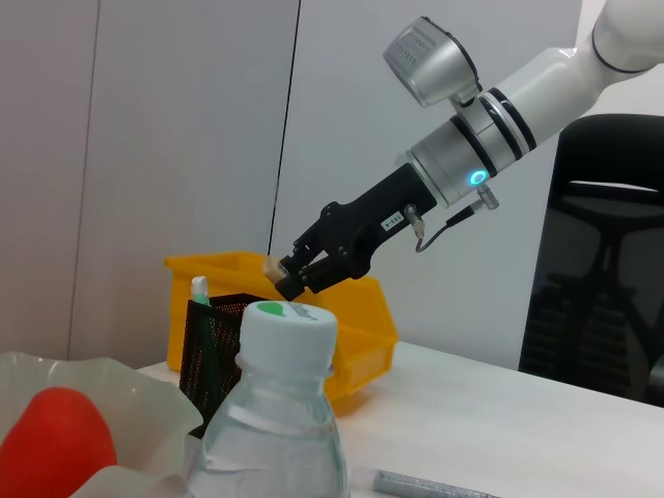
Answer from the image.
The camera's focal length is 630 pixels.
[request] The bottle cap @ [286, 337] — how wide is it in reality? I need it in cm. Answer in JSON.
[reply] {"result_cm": 3.1}
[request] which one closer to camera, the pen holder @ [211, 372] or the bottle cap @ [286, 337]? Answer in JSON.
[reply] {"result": "bottle cap"}
